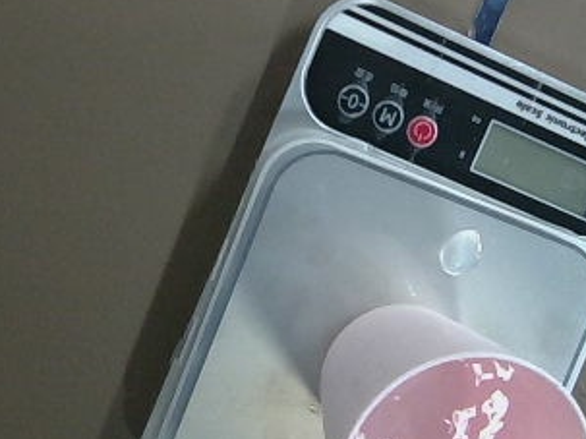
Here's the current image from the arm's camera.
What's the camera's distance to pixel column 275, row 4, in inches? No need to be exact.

Seen from the camera, pixel column 275, row 4 lies at a depth of 13 in.

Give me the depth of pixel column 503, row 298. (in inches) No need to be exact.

The distance between the camera and pixel column 503, row 298 comes out to 13 in.

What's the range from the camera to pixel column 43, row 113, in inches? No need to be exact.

Along the camera's viewing axis, pixel column 43, row 113 is 13 in out.

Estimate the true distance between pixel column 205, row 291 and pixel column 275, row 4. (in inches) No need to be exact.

Measured in 3D, the distance from pixel column 205, row 291 to pixel column 275, row 4 is 4 in.

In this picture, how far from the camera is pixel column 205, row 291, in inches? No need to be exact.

Pixel column 205, row 291 appears at a camera distance of 13 in.

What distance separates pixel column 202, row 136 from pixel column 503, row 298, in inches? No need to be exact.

The estimated distance from pixel column 503, row 298 to pixel column 202, row 136 is 5 in.

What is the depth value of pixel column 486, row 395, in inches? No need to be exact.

Pixel column 486, row 395 has a depth from the camera of 12 in.

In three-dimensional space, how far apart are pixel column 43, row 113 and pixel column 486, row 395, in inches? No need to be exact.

Pixel column 43, row 113 and pixel column 486, row 395 sit about 7 in from each other.

